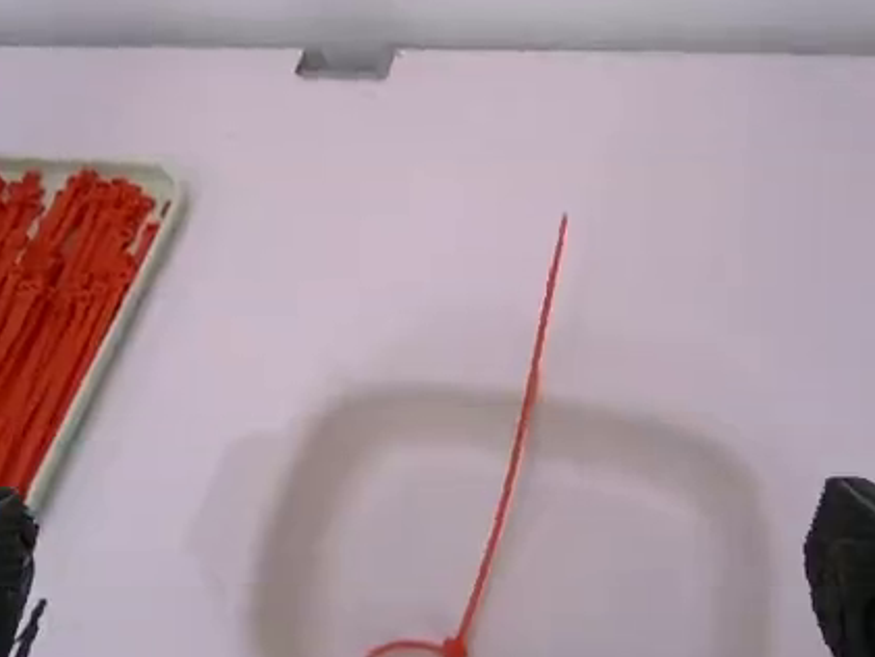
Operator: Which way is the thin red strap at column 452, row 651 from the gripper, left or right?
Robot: right
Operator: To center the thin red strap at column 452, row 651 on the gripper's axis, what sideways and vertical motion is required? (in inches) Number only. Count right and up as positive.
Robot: (0.4, -7.9)
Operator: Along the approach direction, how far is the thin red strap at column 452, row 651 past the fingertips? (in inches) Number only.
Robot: 5.2
